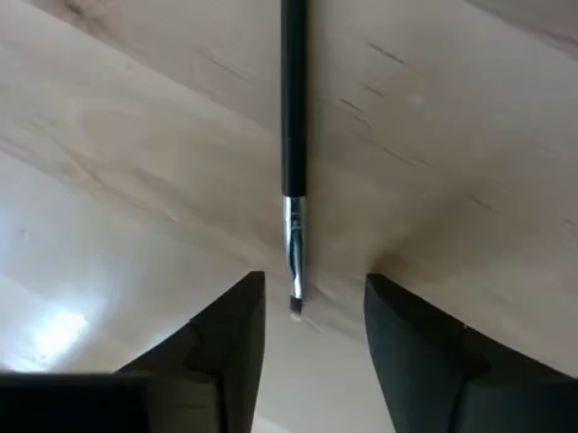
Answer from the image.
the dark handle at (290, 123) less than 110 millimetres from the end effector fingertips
yes
